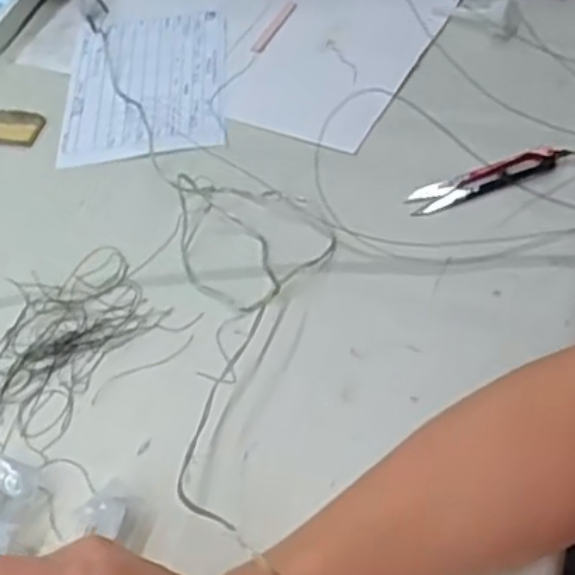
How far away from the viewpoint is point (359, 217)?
60.5cm

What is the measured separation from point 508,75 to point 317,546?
0.475 meters

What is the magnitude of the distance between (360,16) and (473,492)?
54.4 centimetres

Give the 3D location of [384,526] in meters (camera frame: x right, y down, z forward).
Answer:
(0.045, 0.110, 0.394)

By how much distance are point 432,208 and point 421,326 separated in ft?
0.352

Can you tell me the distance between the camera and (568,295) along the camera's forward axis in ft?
1.800

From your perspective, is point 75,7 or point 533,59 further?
point 75,7

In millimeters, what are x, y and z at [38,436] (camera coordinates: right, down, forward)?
(-155, 93, 521)

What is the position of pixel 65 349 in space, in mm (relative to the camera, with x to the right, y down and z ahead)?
(-149, 41, 559)

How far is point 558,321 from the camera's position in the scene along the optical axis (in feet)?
1.746

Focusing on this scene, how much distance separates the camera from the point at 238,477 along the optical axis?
1.588 ft

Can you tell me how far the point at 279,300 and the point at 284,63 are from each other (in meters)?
0.284

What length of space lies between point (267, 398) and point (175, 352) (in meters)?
0.073

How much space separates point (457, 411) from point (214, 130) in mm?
368

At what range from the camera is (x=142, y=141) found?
681 mm

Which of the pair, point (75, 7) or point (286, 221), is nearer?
point (286, 221)

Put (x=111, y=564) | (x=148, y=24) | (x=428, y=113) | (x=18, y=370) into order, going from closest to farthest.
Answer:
(x=111, y=564) → (x=18, y=370) → (x=428, y=113) → (x=148, y=24)

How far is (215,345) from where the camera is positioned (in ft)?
1.795

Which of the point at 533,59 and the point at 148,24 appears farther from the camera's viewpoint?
the point at 148,24

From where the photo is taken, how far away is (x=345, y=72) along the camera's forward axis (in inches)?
29.18

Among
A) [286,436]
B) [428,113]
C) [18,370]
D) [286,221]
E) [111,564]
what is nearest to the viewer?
[111,564]

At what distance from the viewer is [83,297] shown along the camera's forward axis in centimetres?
58.8

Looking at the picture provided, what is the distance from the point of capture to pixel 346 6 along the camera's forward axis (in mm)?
796
